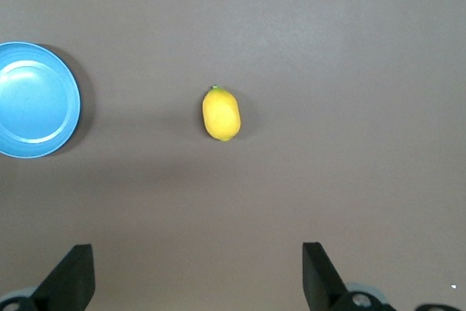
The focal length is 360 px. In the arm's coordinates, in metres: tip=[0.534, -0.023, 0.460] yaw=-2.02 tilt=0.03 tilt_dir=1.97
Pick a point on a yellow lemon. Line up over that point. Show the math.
Yellow lemon: at (218, 104)
Going straight down, the gripper lands at: (218, 120)
Gap right in the picture ≈ 0.001 m
Gap up in the picture ≈ 0.025 m
Picture right, in the arm's axes = (cos(yaw), sin(yaw)) = (cos(-2.02), sin(-2.02)) = (-0.434, -0.901)
Picture up, in the arm's axes = (-sin(yaw), cos(yaw)) = (0.901, -0.434)
Move = gap right × picture right + gap up × picture up = 0.001 × (-0.434, -0.901) + 0.025 × (0.901, -0.434) = (0.022, -0.012) m
Target = tip + move = (0.534, -0.023) + (0.022, -0.012) = (0.556, -0.035) m
Length of the move = √(0.022² + (-0.012)²) = 0.025 m
Lined up before moving (within 0.02 m)? 0.025 ≥ 0.02, so no
